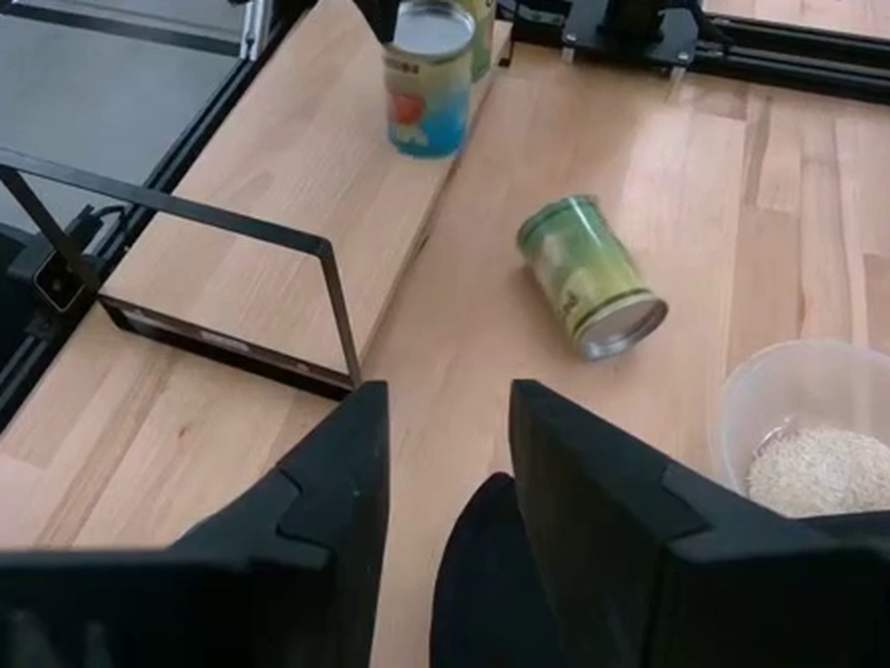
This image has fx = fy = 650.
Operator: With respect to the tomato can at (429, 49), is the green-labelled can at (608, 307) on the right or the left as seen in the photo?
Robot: right
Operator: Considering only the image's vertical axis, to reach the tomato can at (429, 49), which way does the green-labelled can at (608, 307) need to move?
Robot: up
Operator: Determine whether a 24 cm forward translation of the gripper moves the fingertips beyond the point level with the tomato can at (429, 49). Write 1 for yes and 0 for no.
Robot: 0
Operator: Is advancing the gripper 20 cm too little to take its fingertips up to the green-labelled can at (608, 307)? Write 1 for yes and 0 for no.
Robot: 1
